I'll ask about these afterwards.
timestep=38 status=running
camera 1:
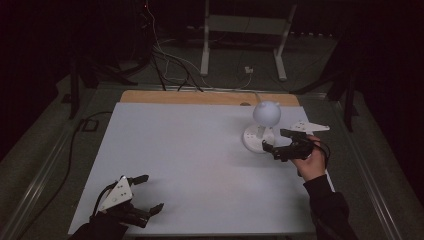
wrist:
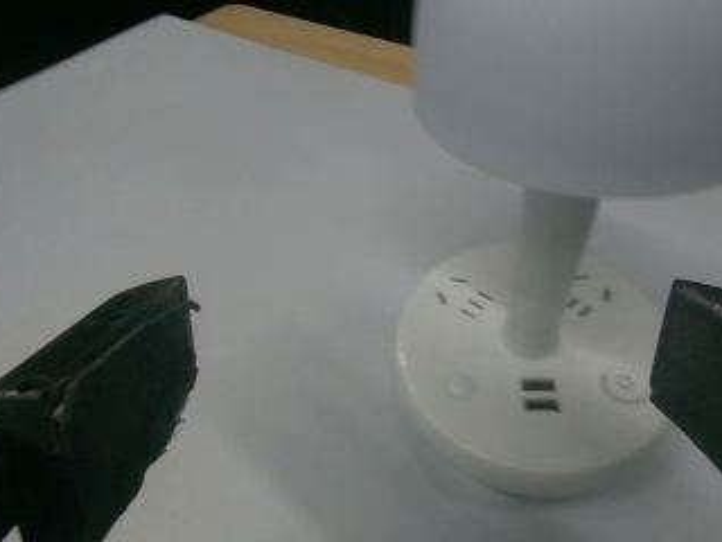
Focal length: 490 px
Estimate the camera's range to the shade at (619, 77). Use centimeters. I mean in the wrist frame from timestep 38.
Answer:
9.4
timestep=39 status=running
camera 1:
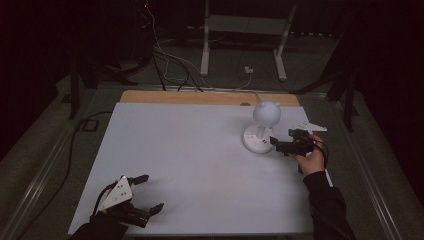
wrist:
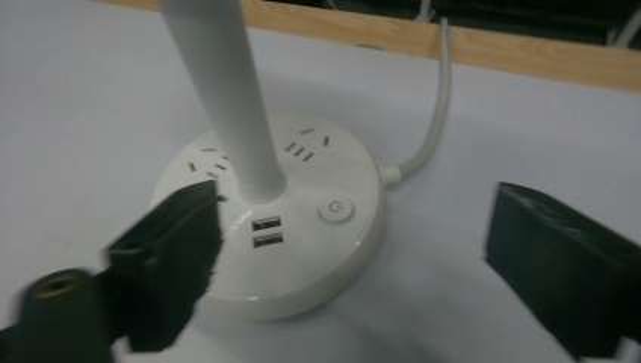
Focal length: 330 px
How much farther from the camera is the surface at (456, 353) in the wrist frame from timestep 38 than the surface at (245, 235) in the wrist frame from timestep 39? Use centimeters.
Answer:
5.9
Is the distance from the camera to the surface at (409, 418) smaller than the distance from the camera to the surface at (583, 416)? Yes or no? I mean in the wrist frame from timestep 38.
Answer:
No.
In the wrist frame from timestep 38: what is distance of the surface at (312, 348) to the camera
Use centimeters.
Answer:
25.4
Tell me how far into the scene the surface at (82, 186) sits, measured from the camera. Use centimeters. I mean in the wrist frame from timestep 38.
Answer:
37.5
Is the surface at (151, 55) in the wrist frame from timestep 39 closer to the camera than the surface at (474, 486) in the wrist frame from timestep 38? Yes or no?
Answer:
No.
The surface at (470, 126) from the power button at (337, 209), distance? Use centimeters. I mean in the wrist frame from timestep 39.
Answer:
12.8
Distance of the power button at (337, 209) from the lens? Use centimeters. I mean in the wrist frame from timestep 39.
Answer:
15.3
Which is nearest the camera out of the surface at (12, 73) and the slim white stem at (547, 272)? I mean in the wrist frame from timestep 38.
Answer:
slim white stem at (547, 272)
